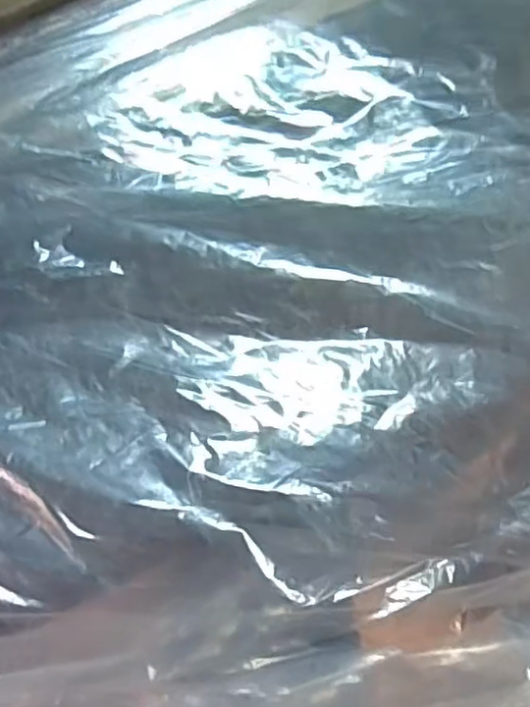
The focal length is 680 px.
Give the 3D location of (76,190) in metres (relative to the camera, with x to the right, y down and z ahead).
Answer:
(-0.084, -0.072, 0.315)

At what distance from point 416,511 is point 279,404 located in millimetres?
72

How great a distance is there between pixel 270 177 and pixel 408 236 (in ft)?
0.217

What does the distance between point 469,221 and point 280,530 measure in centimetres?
15.3

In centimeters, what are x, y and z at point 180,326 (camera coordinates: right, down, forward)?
(-3.7, -1.1, 30.2)

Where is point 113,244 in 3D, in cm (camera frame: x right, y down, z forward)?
(-6.6, -4.7, 30.8)

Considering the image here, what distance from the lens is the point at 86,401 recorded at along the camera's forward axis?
0.984 feet

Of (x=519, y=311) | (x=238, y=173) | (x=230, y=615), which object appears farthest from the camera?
(x=230, y=615)

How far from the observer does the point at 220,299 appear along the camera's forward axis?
0.990 feet

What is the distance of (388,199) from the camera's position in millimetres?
298

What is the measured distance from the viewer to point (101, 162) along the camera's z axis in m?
0.313

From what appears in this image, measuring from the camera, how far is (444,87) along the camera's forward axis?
29.6 centimetres

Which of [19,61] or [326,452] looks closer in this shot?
[326,452]

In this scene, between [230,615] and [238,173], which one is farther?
[230,615]

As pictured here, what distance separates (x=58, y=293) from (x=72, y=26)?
11.9cm

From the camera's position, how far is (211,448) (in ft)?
0.938

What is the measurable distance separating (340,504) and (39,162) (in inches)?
8.02

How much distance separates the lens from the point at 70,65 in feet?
1.040

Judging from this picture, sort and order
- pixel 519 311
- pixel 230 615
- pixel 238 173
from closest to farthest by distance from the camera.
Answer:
pixel 519 311
pixel 238 173
pixel 230 615

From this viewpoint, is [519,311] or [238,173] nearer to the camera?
[519,311]

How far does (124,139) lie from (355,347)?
0.138 m

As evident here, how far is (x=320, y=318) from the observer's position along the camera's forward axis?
0.294m

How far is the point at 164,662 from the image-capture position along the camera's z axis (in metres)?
0.365
